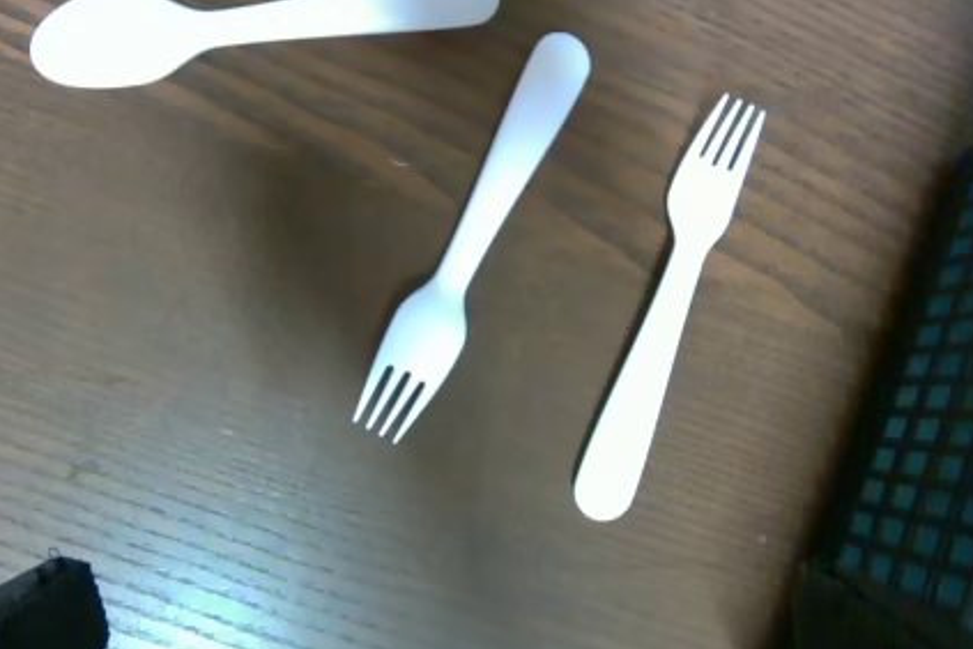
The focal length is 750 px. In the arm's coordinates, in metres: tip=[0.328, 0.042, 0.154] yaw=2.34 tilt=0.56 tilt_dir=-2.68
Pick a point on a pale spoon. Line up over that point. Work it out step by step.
Pale spoon: pixel (263, 26)
Spot straight below the gripper: (348, 469)
Gap right in the image ≈ -0.033 m
Gap up in the image ≈ 0.153 m
Image right, in the arm's axes = (cos(yaw), sin(yaw)) = (cos(2.34), sin(2.34)) = (-0.696, 0.718)
Image up, in the arm's axes = (-sin(yaw), cos(yaw)) = (-0.718, -0.696)
Move = gap right × image right + gap up × image up = -0.033 × (-0.696, 0.718) + 0.153 × (-0.718, -0.696) = (-0.087, -0.130) m
Goal = tip + move = (0.328, 0.042) + (-0.087, -0.130) = (0.241, -0.088) m
Length of the move = √((-0.087)² + (-0.130)²) = 0.156 m
Already lined up (within 0.02 m)? 0.156 ≥ 0.02, so no
